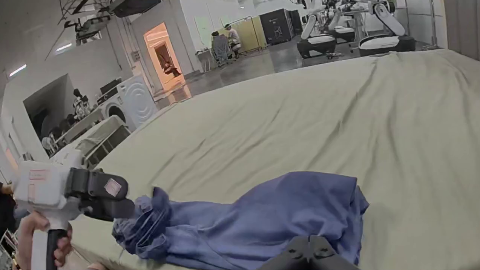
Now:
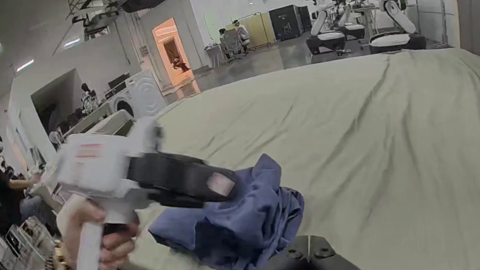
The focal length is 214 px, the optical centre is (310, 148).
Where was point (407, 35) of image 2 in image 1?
[396, 38]
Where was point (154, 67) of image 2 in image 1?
[146, 72]
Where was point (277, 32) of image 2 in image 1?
[268, 36]
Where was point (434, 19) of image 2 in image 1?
[424, 20]
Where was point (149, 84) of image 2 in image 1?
[140, 89]
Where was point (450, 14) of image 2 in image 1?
[439, 16]
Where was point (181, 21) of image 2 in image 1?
[172, 25]
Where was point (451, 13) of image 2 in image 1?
[440, 15]
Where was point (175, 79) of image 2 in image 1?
[167, 83]
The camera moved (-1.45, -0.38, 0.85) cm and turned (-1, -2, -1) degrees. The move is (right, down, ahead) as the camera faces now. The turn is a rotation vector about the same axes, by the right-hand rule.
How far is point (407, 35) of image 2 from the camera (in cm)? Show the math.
Match in image 1: (396, 38)
Lens distortion: too large to triangulate
Estimated depth ≈ 216.1 cm
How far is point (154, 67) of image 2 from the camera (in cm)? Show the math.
Match in image 1: (146, 72)
Lens distortion: too large to triangulate
Estimated depth ≈ 618.1 cm
